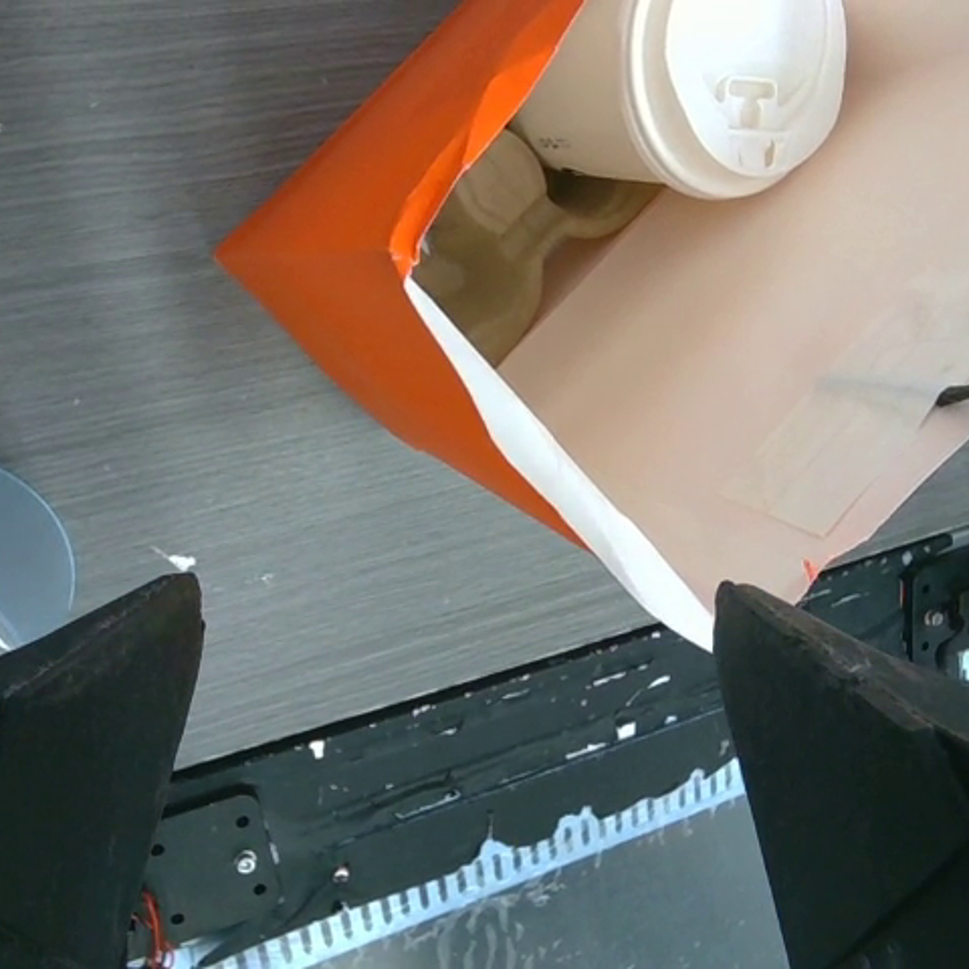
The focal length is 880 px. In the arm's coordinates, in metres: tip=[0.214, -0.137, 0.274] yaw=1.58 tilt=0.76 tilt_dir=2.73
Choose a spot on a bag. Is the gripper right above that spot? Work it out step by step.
Bag: pixel (705, 422)
Where the gripper would land: (247, 425)
Offset right in the image ~ 0.101 m
Offset up in the image ~ 0.017 m
Image right, in the arm's axes = (cos(yaw), sin(yaw)) = (cos(1.58), sin(1.58)) = (-0.009, 1.000)
Image up, in the arm's axes = (-sin(yaw), cos(yaw)) = (-1.000, -0.009)
Move = offset right * image right + offset up * image up = 0.101 * (-0.009, 1.000) + 0.017 * (-1.000, -0.009) = (-0.018, 0.101) m
Target = tip + move = (0.214, -0.137) + (-0.018, 0.101) = (0.196, -0.036) m
Length of the move = sqrt((-0.018)**2 + 0.101**2) = 0.103 m
Lined up (within 0.02 m)? 0.103 >= 0.02, so no
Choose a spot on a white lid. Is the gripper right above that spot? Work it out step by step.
White lid: pixel (735, 91)
Where the gripper would land: (247, 425)
Offset right in the image ~ 0.143 m
Offset up in the image ~ 0.120 m
Image right, in the arm's axes = (cos(yaw), sin(yaw)) = (cos(1.58), sin(1.58)) = (-0.009, 1.000)
Image up, in the arm's axes = (-sin(yaw), cos(yaw)) = (-1.000, -0.009)
Move = offset right * image right + offset up * image up = 0.143 * (-0.009, 1.000) + 0.120 * (-1.000, -0.009) = (-0.121, 0.142) m
Target = tip + move = (0.214, -0.137) + (-0.121, 0.142) = (0.093, 0.005) m
Length of the move = sqrt((-0.121)**2 + 0.142**2) = 0.187 m
Lined up (within 0.02 m)? 0.187 >= 0.02, so no
